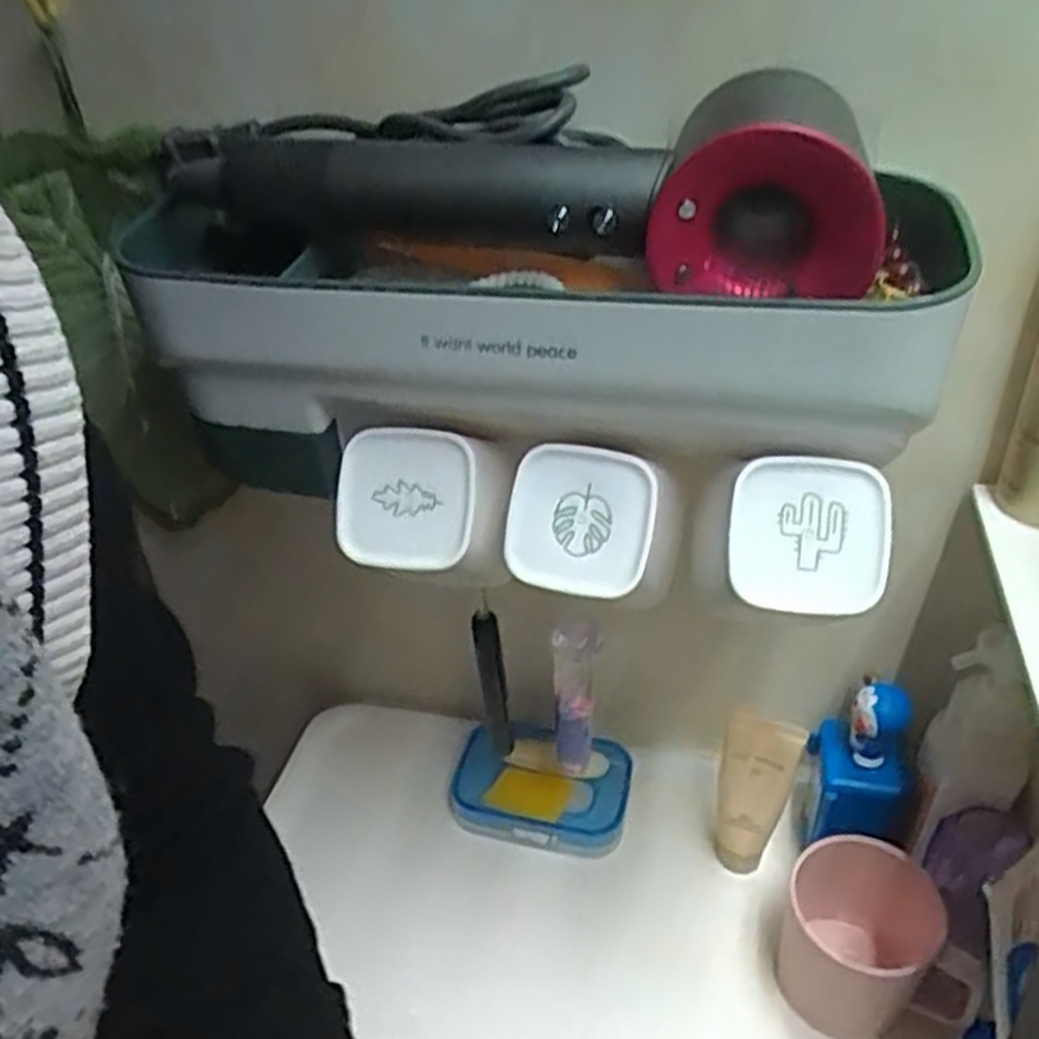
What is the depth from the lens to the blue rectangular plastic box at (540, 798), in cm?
60.5
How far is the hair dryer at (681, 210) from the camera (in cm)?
36.7
